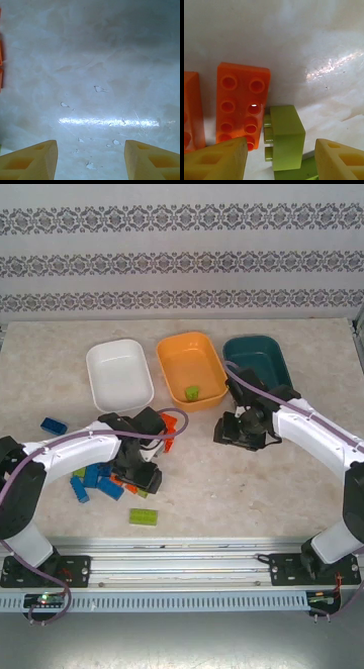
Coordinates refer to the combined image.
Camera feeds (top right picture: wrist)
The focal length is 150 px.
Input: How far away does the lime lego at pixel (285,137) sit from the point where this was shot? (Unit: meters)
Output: From where the picture was taken, the lime lego at pixel (285,137) is about 0.08 m away.
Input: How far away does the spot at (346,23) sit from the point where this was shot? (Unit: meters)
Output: From where the picture was taken, the spot at (346,23) is about 0.09 m away.
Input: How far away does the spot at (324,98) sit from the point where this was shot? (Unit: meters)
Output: From where the picture was taken, the spot at (324,98) is about 0.11 m away.
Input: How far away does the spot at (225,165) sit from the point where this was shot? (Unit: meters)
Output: From where the picture was taken, the spot at (225,165) is about 0.06 m away.
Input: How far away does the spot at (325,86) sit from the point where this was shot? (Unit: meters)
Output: From where the picture was taken, the spot at (325,86) is about 0.11 m away.
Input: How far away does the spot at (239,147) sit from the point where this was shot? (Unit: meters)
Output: From where the picture was taken, the spot at (239,147) is about 0.08 m away.
